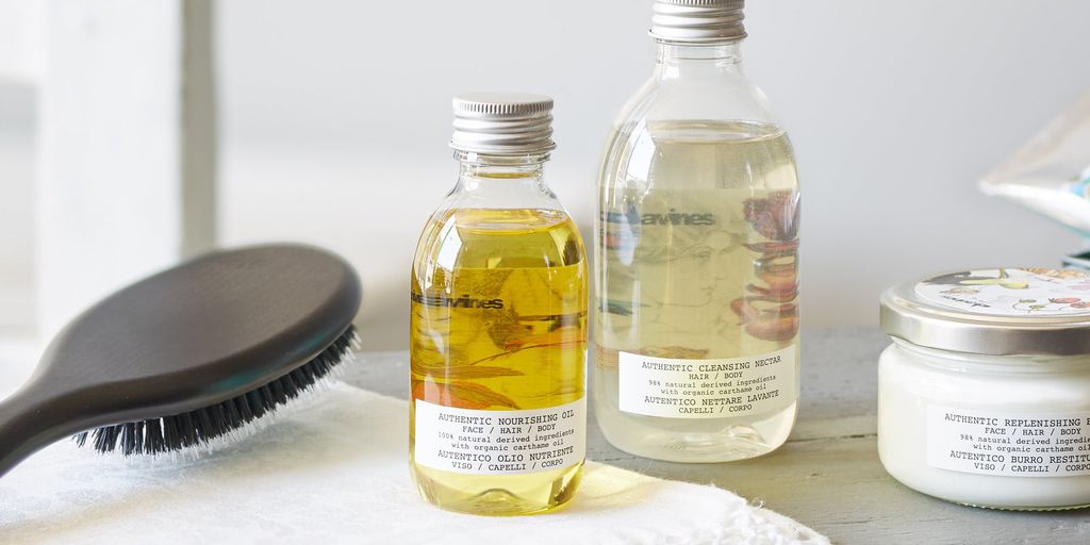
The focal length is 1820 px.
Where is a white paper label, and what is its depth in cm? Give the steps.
Position in the image: (500, 439)
Edges: (415, 441), (585, 439)
Size in the image = √((585 - 415)² + (441 - 439)²) = 170 px
Real size ≈ 5.4 cm
Depth = focal length × real size / size in the image = 1820 × 5.4 / 170 = 57.8 cm
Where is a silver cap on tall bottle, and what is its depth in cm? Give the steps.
Position in the image: (502, 124)
Edges: (455, 122), (551, 125)
Size in the image = √((551 - 455)² + (125 - 122)²) = 96 px
Real size ≈ 3.0 cm
Depth = focal length × real size / size in the image = 1820 × 3.0 / 96 = 56.9 cm
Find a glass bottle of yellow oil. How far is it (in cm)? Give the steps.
Position in the image: (498, 323)
Edges: (495, 512), (501, 94)
Size in the image = √((501 - 495)² + (512 - 94)²) = 418 px
Real size ≈ 13.3 cm
Depth = focal length × real size / size in the image = 1820 × 13.3 / 418 = 57.9 cm
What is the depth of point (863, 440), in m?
0.68
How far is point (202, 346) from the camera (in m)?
0.61
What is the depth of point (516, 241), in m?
0.57
